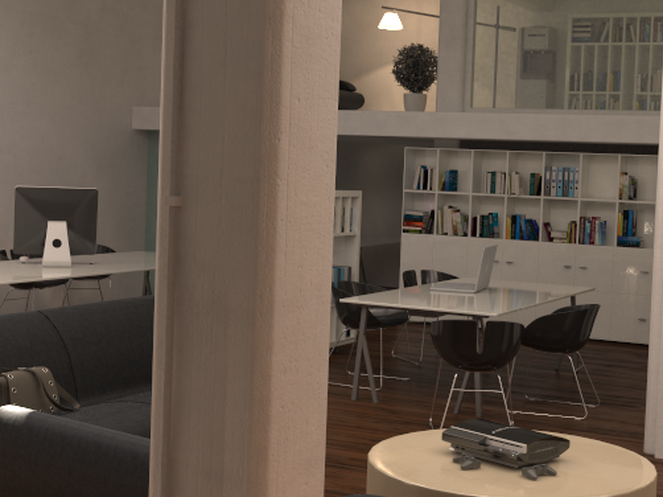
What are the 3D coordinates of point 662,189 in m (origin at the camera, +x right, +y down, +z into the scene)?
(2.59, -0.46, 9.01)

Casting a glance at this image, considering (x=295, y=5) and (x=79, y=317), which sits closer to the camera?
(x=295, y=5)

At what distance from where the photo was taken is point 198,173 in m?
3.40

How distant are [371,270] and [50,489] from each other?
1733 centimetres

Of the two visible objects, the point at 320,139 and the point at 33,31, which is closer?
the point at 320,139

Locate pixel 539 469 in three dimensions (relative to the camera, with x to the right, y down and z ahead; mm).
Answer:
(1109, 1179, 6198)

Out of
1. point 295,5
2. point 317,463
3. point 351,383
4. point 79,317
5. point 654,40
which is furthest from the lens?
point 654,40

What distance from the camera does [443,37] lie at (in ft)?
54.8

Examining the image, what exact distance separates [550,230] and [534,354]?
229 centimetres

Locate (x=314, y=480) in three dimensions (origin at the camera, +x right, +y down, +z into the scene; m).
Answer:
(-0.05, 0.71, 3.62)

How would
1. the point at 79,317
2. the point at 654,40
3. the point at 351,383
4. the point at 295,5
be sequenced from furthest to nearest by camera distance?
the point at 654,40 → the point at 351,383 → the point at 79,317 → the point at 295,5

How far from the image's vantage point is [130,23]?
59.5 ft

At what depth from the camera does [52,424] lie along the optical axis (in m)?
4.74

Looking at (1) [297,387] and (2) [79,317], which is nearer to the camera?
(1) [297,387]

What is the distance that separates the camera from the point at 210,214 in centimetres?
338

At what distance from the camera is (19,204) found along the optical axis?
43.2 ft

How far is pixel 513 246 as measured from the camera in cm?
1582

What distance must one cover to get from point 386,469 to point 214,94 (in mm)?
3418

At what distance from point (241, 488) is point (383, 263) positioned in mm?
18414

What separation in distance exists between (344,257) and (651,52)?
5174 mm

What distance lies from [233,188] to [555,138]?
1219cm

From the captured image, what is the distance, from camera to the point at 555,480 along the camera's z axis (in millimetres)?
6155

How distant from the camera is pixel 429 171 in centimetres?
1647
